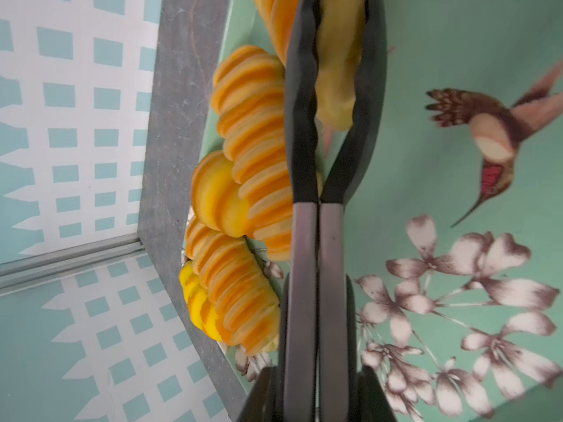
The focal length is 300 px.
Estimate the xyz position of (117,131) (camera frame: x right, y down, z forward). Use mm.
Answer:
(-241, -111, 480)

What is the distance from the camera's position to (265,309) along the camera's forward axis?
261mm

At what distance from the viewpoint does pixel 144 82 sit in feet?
1.472

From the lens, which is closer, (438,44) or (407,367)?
(438,44)

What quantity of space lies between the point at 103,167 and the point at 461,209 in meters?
0.526

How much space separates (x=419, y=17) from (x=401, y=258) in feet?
0.408

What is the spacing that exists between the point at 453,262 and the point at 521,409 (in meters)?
0.078

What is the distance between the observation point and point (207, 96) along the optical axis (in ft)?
1.048

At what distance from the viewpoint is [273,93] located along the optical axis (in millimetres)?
201

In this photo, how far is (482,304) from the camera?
14.5 centimetres

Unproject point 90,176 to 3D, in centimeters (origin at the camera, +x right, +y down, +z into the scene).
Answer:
(-29.5, -5.0, 50.9)

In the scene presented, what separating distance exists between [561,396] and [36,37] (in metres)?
0.523

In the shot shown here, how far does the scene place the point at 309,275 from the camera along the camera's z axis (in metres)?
0.078

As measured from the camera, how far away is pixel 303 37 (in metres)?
0.101

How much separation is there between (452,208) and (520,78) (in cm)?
6.2

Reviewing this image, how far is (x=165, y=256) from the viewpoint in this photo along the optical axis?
0.499m

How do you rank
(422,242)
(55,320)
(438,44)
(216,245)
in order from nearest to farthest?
(438,44) → (422,242) → (216,245) → (55,320)

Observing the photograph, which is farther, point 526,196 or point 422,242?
point 422,242

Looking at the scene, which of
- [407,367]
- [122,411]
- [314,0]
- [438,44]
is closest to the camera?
[314,0]

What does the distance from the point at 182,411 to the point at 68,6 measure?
1.753 ft

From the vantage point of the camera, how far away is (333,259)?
0.257 ft

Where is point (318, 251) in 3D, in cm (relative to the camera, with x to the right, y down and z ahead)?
(1.1, 1.0, 8.1)

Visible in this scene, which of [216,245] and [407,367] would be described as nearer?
[407,367]
